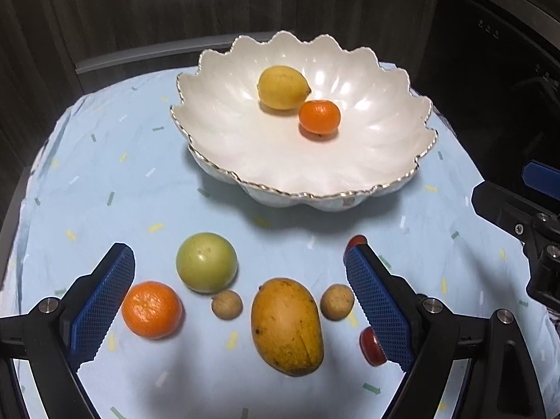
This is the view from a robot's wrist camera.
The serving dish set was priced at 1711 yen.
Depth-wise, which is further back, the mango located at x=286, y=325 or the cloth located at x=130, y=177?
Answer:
The cloth
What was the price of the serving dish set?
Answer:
The serving dish set was priced at 1711 yen.
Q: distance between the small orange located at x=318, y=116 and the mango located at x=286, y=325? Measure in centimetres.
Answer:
About 21.2 cm
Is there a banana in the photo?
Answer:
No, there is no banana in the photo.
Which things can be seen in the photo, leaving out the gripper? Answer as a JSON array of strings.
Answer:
["scalloped bowl", "lemon", "small orange citrus fruit", "larger orange citrus fruit", "round green fruit", "yellow mango-like fruit", "small round brown fruits", "small dark red fruits", "light blue patterned cloth"]
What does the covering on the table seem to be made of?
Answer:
Fabric, or something like it
